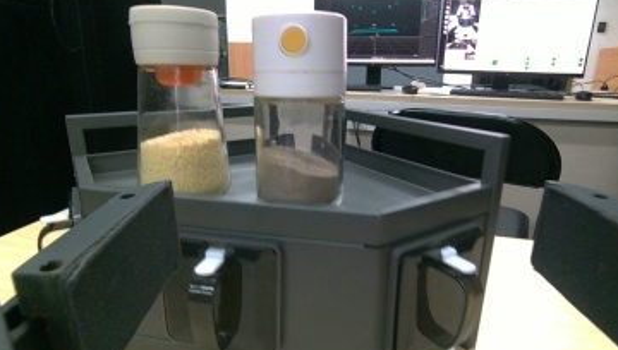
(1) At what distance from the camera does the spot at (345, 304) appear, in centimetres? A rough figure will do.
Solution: 23 centimetres.
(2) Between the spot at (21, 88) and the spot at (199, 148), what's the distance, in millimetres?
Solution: 1445 millimetres.
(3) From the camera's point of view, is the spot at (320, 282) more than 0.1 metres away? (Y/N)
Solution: Y.
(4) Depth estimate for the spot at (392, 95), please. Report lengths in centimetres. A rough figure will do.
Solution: 161 centimetres.
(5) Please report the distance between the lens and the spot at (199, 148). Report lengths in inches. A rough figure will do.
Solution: 10 inches.
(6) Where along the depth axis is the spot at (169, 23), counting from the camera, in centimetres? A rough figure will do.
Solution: 24 centimetres.
